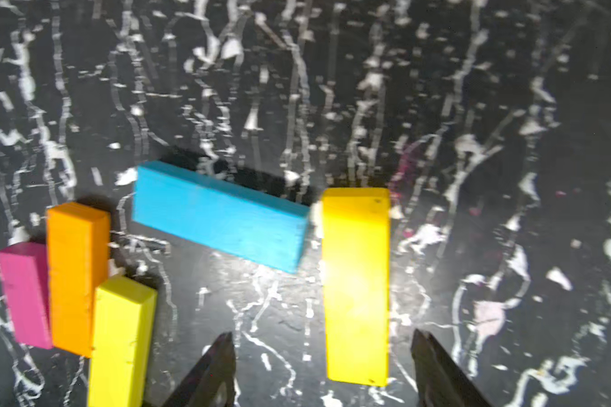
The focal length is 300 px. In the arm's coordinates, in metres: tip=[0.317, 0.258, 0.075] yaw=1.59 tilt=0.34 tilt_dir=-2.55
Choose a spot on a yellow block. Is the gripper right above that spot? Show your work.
Yellow block: at (355, 244)
Where the gripper would land: (347, 276)
Offset right in the image ≈ 0.003 m
Offset up in the image ≈ 0.015 m
Image right, in the arm's axes = (cos(yaw), sin(yaw)) = (cos(1.59), sin(1.59)) = (-0.019, 1.000)
Image up, in the arm's axes = (-sin(yaw), cos(yaw)) = (-1.000, -0.019)
Move = offset right × image right + offset up × image up = 0.003 × (-0.019, 1.000) + 0.015 × (-1.000, -0.019) = (-0.015, 0.003) m
Target = tip + move = (0.317, 0.258) + (-0.015, 0.003) = (0.302, 0.261) m
Distance to move = √((-0.015)² + 0.003²) = 0.015 m
Lined up (within 0.02 m)? 0.015 < 0.02, so yes
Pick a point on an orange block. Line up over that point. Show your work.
Orange block: at (79, 225)
Where the gripper would land: (347, 276)
Offset right in the image ≈ -0.149 m
Offset up in the image ≈ 0.012 m
Image right, in the arm's axes = (cos(yaw), sin(yaw)) = (cos(1.59), sin(1.59)) = (-0.019, 1.000)
Image up, in the arm's axes = (-sin(yaw), cos(yaw)) = (-1.000, -0.019)
Move = offset right × image right + offset up × image up = -0.149 × (-0.019, 1.000) + 0.012 × (-1.000, -0.019) = (-0.009, -0.149) m
Target = tip + move = (0.317, 0.258) + (-0.009, -0.149) = (0.308, 0.109) m
Distance to move = √((-0.009)² + (-0.149)²) = 0.149 m
Lined up before moving (within 0.02 m)? 0.149 ≥ 0.02, so no
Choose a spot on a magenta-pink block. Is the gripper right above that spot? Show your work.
Magenta-pink block: at (22, 261)
Where the gripper would land: (347, 276)
Offset right in the image ≈ -0.195 m
Offset up in the image ≈ -0.012 m (measured in the arm's xy plane; from this camera angle, the point appears above the landing spot)
Image right, in the arm's axes = (cos(yaw), sin(yaw)) = (cos(1.59), sin(1.59)) = (-0.019, 1.000)
Image up, in the arm's axes = (-sin(yaw), cos(yaw)) = (-1.000, -0.019)
Move = offset right × image right + offset up × image up = -0.195 × (-0.019, 1.000) + (-0.012) × (-1.000, -0.019) = (0.016, -0.195) m
Target = tip + move = (0.317, 0.258) + (0.016, -0.195) = (0.333, 0.063) m
Distance to move = √(0.016² + (-0.195)²) = 0.196 m
Lined up (within 0.02 m)? 0.196 ≥ 0.02, so no
